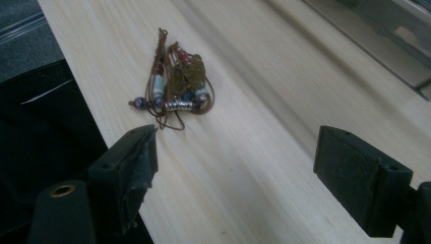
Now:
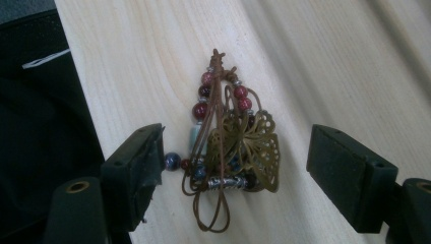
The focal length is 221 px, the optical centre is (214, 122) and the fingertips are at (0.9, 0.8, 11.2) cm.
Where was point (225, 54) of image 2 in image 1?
[167, 32]
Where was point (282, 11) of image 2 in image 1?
[204, 9]
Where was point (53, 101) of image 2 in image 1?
[48, 119]
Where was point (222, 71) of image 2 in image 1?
[168, 44]
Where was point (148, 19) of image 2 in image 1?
[116, 27]
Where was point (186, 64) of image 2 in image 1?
[144, 47]
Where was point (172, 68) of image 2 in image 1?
[135, 51]
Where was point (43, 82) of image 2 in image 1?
[38, 110]
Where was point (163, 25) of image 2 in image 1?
[126, 29]
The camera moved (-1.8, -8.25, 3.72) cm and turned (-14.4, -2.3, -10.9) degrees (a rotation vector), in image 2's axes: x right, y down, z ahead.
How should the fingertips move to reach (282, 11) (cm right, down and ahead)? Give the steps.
In image 1: (204, 9)
Lens distortion: small
Without the rotation = (204, 9) rotated by (14.4, 2.3, 10.9) degrees = (243, -72)
Parallax in y = -72 − 11 = -83 px
Pixels from centre = -72 − 122 = -194 px
Depth = (focal length × move down − pixels from centre × move ahead) ÷ parallax = (221 × (-8.25) − (-194) × 3.72) ÷ (-83) = (-1823.25 − (-721.68)) ÷ (-83) = -1101.57 ÷ (-83) = 13.3 cm
Right of the camera = (x − centre x) × depth ÷ focal length = (282 − 214) × 13.3 ÷ 221 = 4.1 cm
Down from the camera = (y − centre y) × depth ÷ focal length = (11 − 122) × 13.3 ÷ 221 = -6.7 cm
From the fingertips = (right, down, depth) − fingertips = (4.1, -6.7, 13.3) − (0.9, 0.8, 11.2) = (3.2, -7.5, 2.1) cm
Would closing now pinch that exact spot? no
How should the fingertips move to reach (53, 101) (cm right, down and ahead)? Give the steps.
In image 1: (48, 119)
Lens distortion: small
Without the rotation = (48, 119) rotated by (14.4, 2.3, 10.9) degrees = (62, 31)
Parallax in y = 31 − 101 = -70 px
Pixels from centre = 31 − 122 = -91 px
Depth = (focal length × move down − pixels from centre × move ahead) ÷ parallax = (221 × (-8.25) − (-91) × 3.72) ÷ (-70) = (-1823.25 − (-338.52)) ÷ (-70) = -1484.73 ÷ (-70) = 21.2 cm
Right of the camera ≈ -15.6 cm
Down from the camera ≈ -2.1 cm
From the fingertips = (right, down, depth) − fingertips = (-15.6, -2.1, 21.2) − (0.9, 0.8, 11.2) = (-16.5, -2.9, 10.0) cm
Would closing now pinch that exact spot? no
